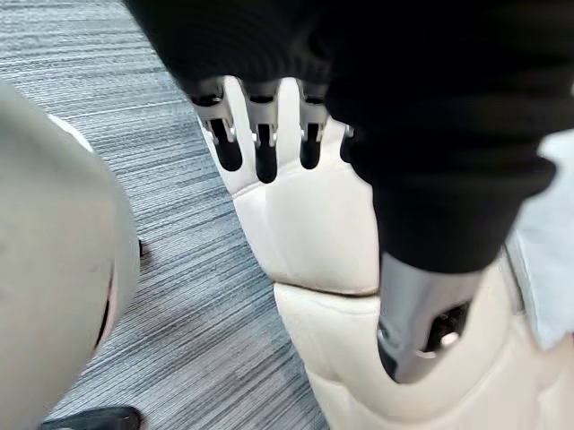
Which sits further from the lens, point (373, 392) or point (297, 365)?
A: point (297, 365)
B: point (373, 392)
A
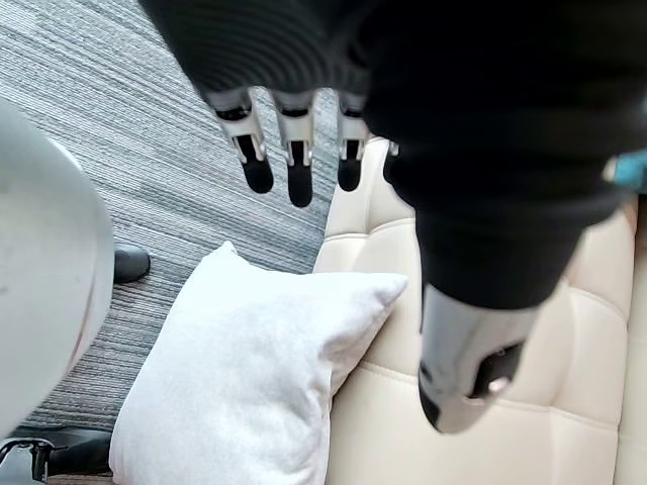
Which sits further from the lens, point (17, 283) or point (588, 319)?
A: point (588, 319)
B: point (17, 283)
A
